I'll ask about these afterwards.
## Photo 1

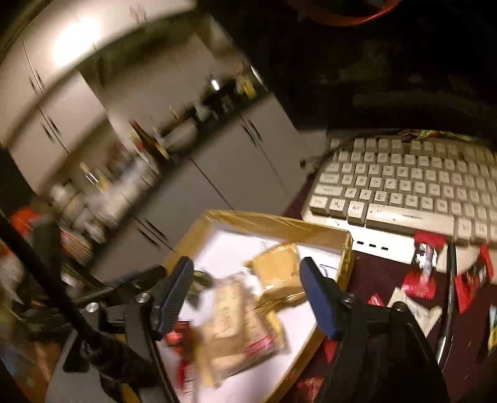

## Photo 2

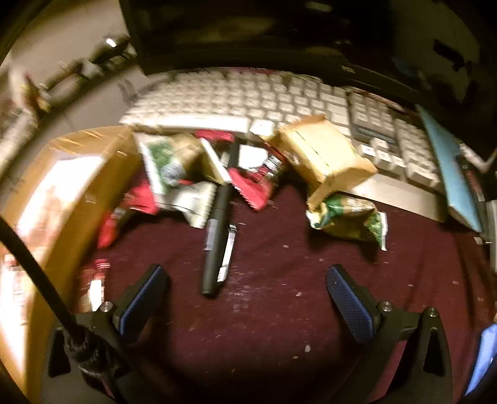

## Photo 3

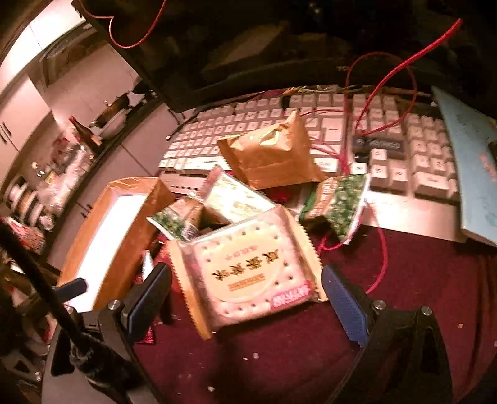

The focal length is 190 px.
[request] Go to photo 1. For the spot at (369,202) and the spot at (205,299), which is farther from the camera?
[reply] the spot at (205,299)
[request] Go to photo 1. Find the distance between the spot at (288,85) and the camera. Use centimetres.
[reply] approximately 23.9 centimetres
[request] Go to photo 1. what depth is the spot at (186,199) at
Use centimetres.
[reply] approximately 87.0 centimetres
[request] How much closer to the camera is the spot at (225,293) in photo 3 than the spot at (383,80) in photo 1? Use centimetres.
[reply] 2.7 centimetres
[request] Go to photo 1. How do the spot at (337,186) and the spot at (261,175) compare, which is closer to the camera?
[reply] the spot at (337,186)
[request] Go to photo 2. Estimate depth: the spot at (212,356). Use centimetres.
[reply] approximately 8.1 centimetres
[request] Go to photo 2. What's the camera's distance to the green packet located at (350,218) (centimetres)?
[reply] approximately 10.3 centimetres
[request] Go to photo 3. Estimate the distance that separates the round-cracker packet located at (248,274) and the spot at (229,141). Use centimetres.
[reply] approximately 10.2 centimetres
